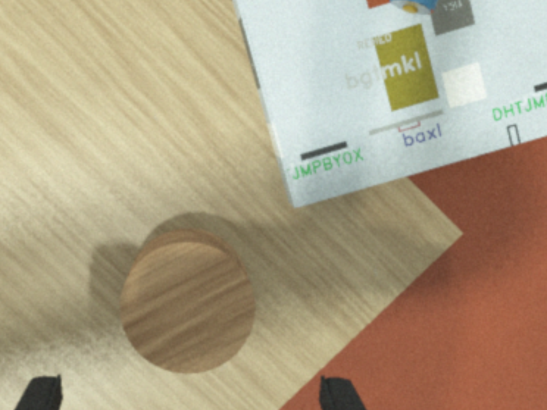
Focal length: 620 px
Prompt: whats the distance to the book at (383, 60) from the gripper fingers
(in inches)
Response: I'd put it at 4.9 inches.

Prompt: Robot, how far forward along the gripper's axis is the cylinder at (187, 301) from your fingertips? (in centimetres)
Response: Roughly 4.2 centimetres ahead of the tips.

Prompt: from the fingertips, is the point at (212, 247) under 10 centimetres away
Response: yes

